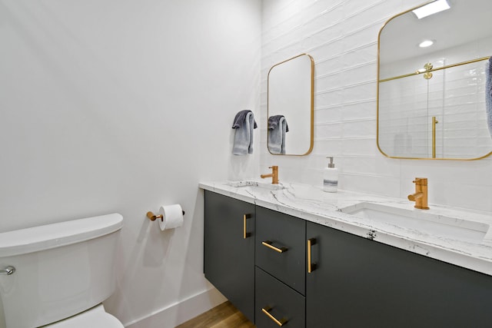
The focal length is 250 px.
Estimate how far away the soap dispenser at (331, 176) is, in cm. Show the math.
Edge pixels: (331, 156), (329, 192)
True size ~ 20.1 cm
Apparent size = sqrt((331 - 329)**2 + (192 - 156)**2) = 36 px
Depth = focal length * true size / apparent size = 250 * 20.1 / 36 = 139.6 cm
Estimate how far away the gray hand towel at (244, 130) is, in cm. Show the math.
Edge pixels: (244, 109), (244, 155)
True size ~ 33.4 cm
Apparent size = 155 - 109 = 46 px
Depth = focal length * true size / apparent size = 250 * 33.4 / 46 = 181.5 cm
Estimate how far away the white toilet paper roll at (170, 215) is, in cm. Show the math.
Edge pixels: (171, 204), (171, 229)
True size ~ 14.5 cm
Apparent size = 229 - 204 = 25 px
Depth = focal length * true size / apparent size = 250 * 14.5 / 25 = 145.0 cm
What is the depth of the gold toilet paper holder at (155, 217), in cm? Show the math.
Edge pixels: (146, 215), (184, 214)
True size ~ 22.4 cm
Apparent size = sqrt((184 - 146)**2 + (215 - 214)**2) = 38 px
Depth = focal length * true size / apparent size = 250 * 22.4 / 38 = 147.4 cm
